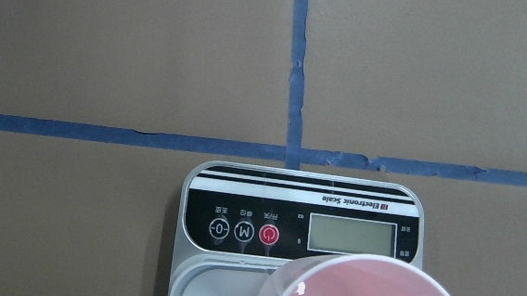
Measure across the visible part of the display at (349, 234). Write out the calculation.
Physical size ≈ 5.4 cm
Opposite edges: (308, 231), (394, 239)
Size in the image = √((394 - 308)² + (239 - 231)²) = 86 px
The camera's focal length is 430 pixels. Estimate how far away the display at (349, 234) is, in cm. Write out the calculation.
Depth = focal length · physical size / size in the image = 430 · 5.4 / 86 = 27.0 cm
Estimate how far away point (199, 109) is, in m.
0.277
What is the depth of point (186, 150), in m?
0.272
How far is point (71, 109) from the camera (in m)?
0.268
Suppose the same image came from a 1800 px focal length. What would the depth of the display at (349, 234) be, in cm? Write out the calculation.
Depth = focal length · physical size / size in the image = 1800 · 5.4 / 86 = 113.0 cm
